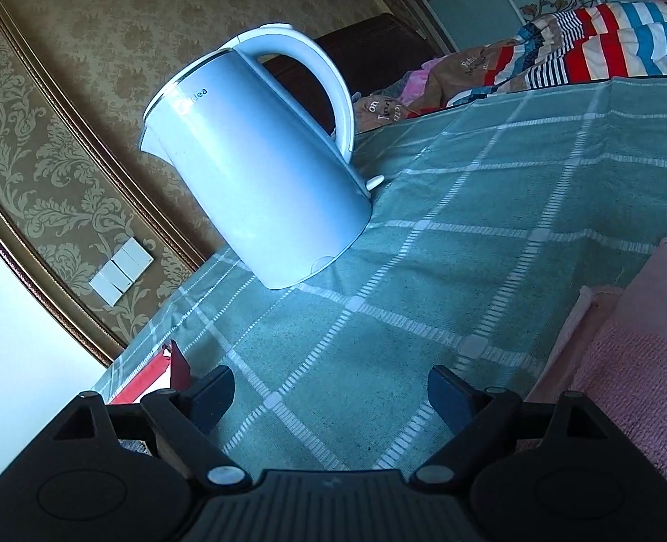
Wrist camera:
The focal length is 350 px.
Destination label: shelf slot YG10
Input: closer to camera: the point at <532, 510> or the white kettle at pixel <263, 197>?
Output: It's the point at <532, 510>.
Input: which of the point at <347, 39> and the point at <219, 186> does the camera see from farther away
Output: Farther: the point at <347, 39>
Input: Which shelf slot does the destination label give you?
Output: The label gives shelf slot YG10.
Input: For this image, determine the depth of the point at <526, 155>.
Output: The point at <526, 155> sits about 0.270m away.
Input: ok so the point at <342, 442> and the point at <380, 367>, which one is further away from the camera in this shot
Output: the point at <380, 367>
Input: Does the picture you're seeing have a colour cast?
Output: Yes, it has a cool, bluish cast.
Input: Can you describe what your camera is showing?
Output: A pale electric kettle stands on a teal checked cloth, with patterned wallpaper and colourful striped fabric behind it, a pink cloth to the right, and black gripper fingers at the bottom.
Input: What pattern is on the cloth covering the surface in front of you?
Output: pale crossing lines, like a plaid
